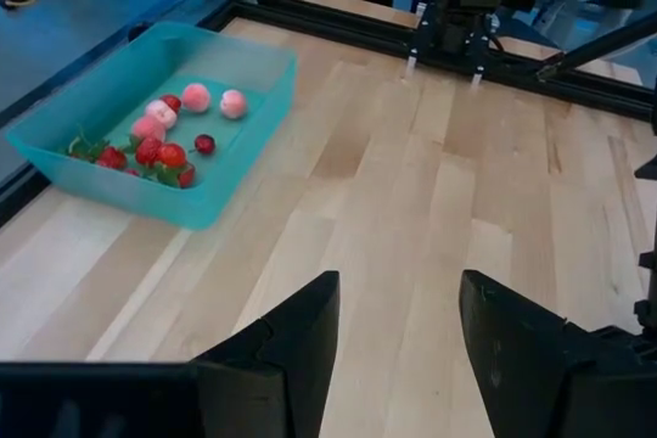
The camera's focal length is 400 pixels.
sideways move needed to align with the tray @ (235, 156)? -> 14.1 cm to the left
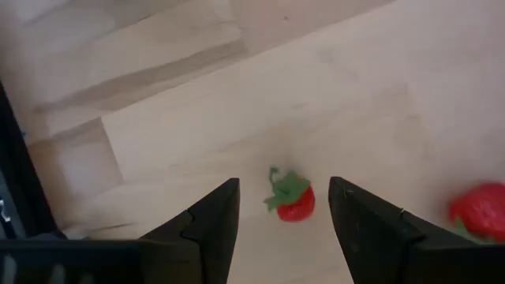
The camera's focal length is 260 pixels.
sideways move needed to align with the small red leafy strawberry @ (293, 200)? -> 1.3 cm to the right
